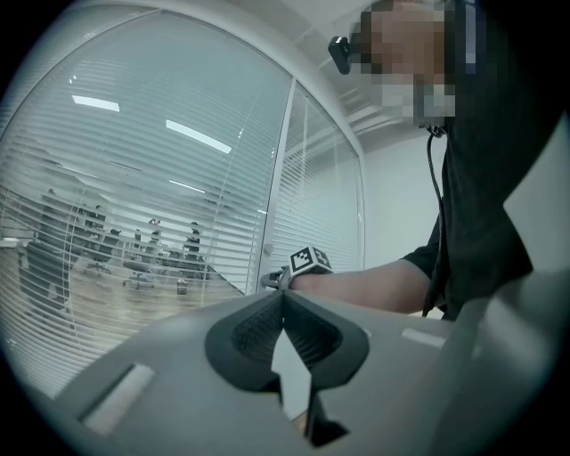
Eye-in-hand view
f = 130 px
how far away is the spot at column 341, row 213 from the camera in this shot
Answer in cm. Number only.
76.1
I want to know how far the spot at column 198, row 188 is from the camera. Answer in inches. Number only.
12.6
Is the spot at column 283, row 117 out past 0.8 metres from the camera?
Nope.
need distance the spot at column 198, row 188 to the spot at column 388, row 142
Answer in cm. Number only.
162.3
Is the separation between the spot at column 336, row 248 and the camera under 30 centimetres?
Nope.
